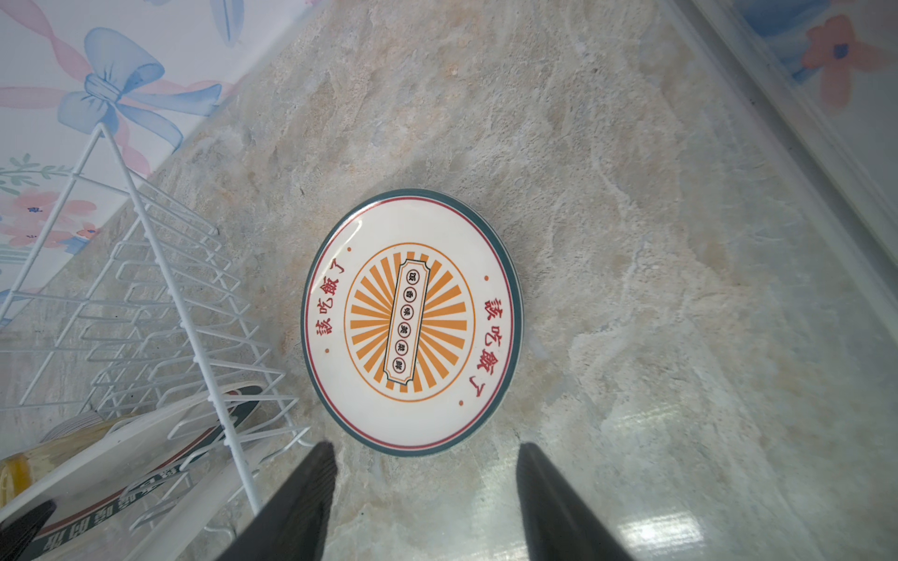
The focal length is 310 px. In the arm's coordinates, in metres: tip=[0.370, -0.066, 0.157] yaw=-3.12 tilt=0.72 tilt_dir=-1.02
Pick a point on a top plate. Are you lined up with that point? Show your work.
Top plate: pixel (413, 314)
Going straight down, the gripper lands at: (494, 390)
Error right in the image ≈ -0.062 m
Error up in the image ≈ 0.045 m
Image right, in the arm's axes = (cos(yaw), sin(yaw)) = (cos(-3.12), sin(-3.12)) = (-1.000, -0.022)
Image up, in the arm's axes = (-sin(yaw), cos(yaw)) = (0.022, -1.000)
Move = error right * image right + error up * image up = -0.062 * (-1.000, -0.022) + 0.045 * (0.022, -1.000) = (0.063, -0.044) m
Target = tip + move = (0.370, -0.066) + (0.063, -0.044) = (0.433, -0.110) m
Length of the move = sqrt(0.063^2 + (-0.044)^2) = 0.077 m
Lined up (within 0.02 m)? 0.077 >= 0.02, so no
